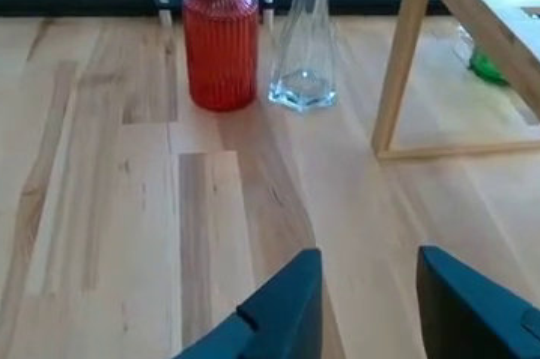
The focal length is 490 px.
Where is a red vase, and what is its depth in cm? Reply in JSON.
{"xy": [220, 5], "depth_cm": 36.3}
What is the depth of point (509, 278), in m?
0.325
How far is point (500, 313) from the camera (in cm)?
7.2
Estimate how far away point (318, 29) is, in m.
0.395
